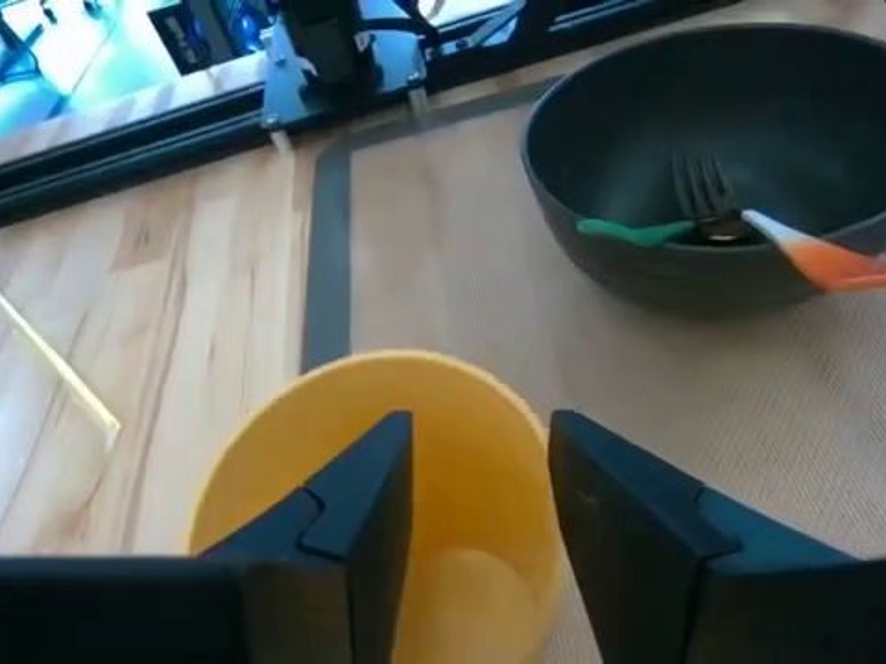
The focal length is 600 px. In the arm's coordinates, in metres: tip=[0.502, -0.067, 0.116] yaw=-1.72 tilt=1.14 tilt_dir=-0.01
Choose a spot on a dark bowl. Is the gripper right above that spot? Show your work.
Dark bowl: at (826, 117)
Spot straight below the gripper: (574, 649)
Offset right in the picture: about 0.145 m
Offset up in the picture: about 0.181 m
Picture right, in the arm's axes = (cos(yaw), sin(yaw)) = (cos(-1.72), sin(-1.72)) = (-0.149, -0.989)
Picture up, in the arm's axes = (-sin(yaw), cos(yaw)) = (0.989, -0.149)
Move = offset right * picture right + offset up * picture up = 0.145 * (-0.149, -0.989) + 0.181 * (0.989, -0.149) = (0.157, -0.170) m
New position = tip + move = (0.502, -0.067) + (0.157, -0.170) = (0.659, -0.237) m
Length of the move = sqrt(0.157^2 + (-0.170)^2) = 0.231 m
Lined up (within 0.02 m)? 0.231 >= 0.02, so no
